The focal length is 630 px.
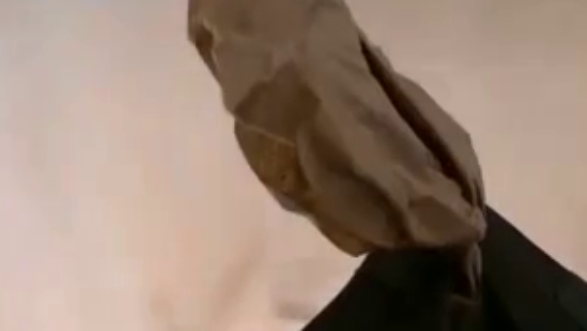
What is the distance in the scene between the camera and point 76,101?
0.178 m

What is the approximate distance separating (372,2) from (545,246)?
0.083 m

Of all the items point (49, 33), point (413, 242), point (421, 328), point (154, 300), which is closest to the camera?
point (421, 328)

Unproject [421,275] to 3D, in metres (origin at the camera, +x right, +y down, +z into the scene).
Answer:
(0.015, 0.013, 0.074)

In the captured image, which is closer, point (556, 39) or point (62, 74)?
point (556, 39)

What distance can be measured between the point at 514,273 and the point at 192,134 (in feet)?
0.385

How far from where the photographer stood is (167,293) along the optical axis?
0.668 feet

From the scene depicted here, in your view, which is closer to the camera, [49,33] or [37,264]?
[49,33]

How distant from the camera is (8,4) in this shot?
168 millimetres

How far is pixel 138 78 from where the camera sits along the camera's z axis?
171 millimetres

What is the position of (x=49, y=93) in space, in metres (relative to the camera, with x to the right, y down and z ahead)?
(-0.064, -0.020, 0.178)

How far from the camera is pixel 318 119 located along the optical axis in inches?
3.44

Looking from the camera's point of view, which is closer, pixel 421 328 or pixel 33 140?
pixel 421 328

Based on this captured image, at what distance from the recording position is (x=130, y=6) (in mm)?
162

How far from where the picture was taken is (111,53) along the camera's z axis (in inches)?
6.65

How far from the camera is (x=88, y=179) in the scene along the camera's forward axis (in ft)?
0.620

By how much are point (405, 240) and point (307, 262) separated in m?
0.107

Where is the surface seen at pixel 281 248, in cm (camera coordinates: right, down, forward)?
(-0.3, 2.4, 18.7)

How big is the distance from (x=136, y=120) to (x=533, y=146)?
0.106 m

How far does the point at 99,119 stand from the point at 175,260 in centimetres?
4.8

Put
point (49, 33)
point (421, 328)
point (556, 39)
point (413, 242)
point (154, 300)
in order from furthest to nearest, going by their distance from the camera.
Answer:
point (154, 300), point (49, 33), point (556, 39), point (413, 242), point (421, 328)

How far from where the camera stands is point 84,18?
166 millimetres

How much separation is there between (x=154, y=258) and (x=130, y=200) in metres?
0.020
